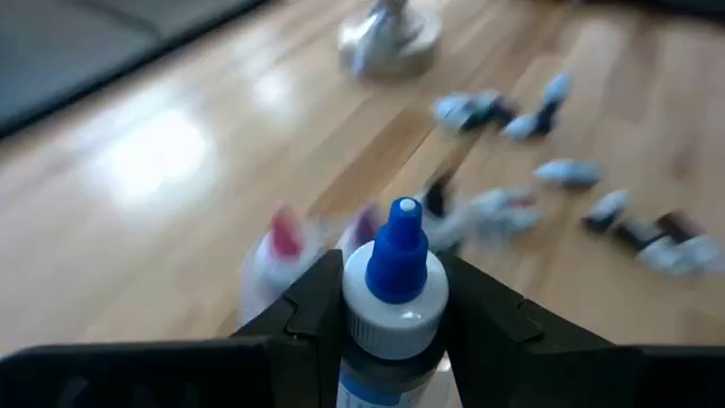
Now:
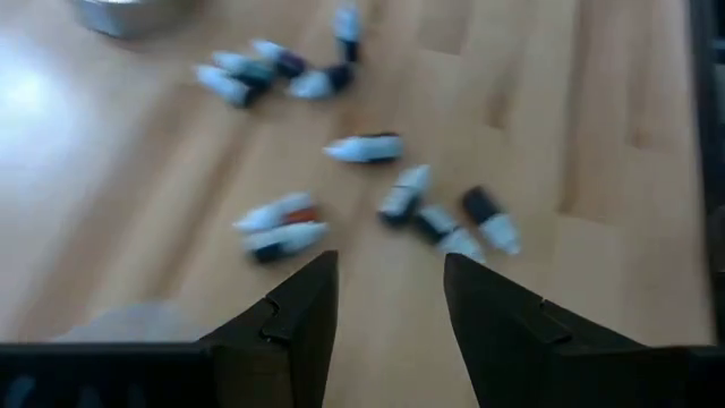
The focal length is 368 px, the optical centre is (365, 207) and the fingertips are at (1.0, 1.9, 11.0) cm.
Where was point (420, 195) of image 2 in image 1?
[621, 211]
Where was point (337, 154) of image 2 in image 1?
[546, 173]
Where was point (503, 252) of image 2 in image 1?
[703, 266]
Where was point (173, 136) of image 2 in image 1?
[407, 144]
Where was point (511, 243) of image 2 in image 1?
[712, 260]
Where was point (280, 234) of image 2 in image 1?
[506, 214]
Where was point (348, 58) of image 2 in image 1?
[547, 114]
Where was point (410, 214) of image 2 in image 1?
[610, 224]
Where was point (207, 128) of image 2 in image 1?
[431, 144]
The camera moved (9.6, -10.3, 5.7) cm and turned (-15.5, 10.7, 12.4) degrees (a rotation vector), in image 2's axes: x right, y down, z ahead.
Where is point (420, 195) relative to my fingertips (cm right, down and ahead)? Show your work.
Same point in image 1: (621, 211)
Lens distortion: small
With the camera's turn undone = (621, 211) rotated by (15.5, -10.7, -12.4) degrees = (525, 69)
Shift in y = 69 − 195 = -126 px
Pixels from centre = 69 − 207 = -138 px
Depth = (focal length × move down − pixels from centre × move ahead) / shift = (368 × (-10.3) − (-138) × 5.7) / (-126) = (-3790.4 − (-786.6)) / (-126) = -3003.8 / (-126) = 23.8 cm
Right of the camera = (x − centre x) × depth / focal length = (420 − 365) × 23.8 / 368 = 3.6 cm
Down from the camera = (y − centre y) × depth / focal length = (195 − 207) × 23.8 / 368 = -0.8 cm
Offset = (right, down, depth) − fingertips = (3.6, -0.8, 23.8) − (1.0, 1.9, 11.0) = (2.6, -2.7, 12.8) cm
Is that point where the fingertips would close? no
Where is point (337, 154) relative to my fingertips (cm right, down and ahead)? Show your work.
Same point in image 1: (546, 173)
Lens distortion: small
With the camera's turn undone = (546, 173) rotated by (15.5, -10.7, -12.4) degrees = (455, 42)
Shift in x = 455 − 337 = 118 px
Pixels from centre = 455 − 365 = 90 px
Depth = (focal length × move right − pixels from centre × move ahead) / shift = (368 × 9.6 − 90 × 5.7) / 118 = (3532.8 − 513) / 118 = 3019.8 / 118 = 25.6 cm
Right of the camera = (x − centre x) × depth / focal length = (337 − 365) × 25.6 / 368 = -1.9 cm
Down from the camera = (y − centre y) × depth / focal length = (154 − 207) × 25.6 / 368 = -3.7 cm
Offset = (right, down, depth) − fingertips = (-1.9, -3.7, 25.6) − (1.0, 1.9, 11.0) = (-2.9, -5.6, 14.6) cm
Is that point where the fingertips would close? no
